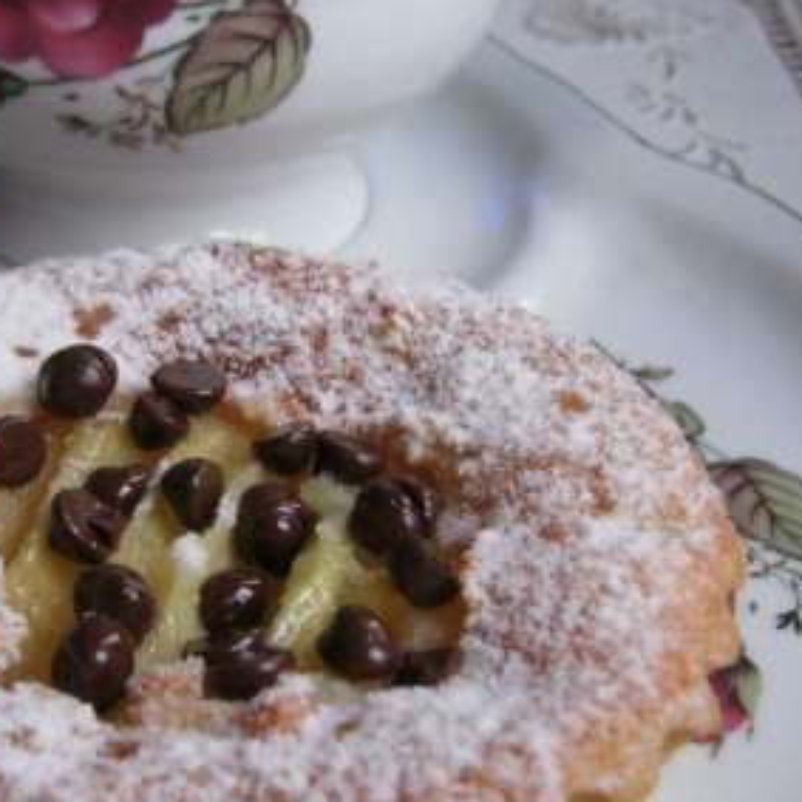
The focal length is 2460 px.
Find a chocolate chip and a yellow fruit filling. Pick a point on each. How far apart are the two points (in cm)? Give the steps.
Chocolate chip: pixel (94, 661), depth ≈ 19.9 cm
Yellow fruit filling: pixel (194, 554), depth ≈ 21.3 cm
Gap in the image plane ≈ 1.1 cm
Depth gap = 21.3 − 19.9 = 1.4 cm
Straight-line distance = √(gap in the image plane² + depth gap²) = √(1.1² + 1.4²) = 1.8 cm
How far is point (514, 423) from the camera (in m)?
0.222
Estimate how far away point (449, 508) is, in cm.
21.9
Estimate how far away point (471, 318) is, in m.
0.235
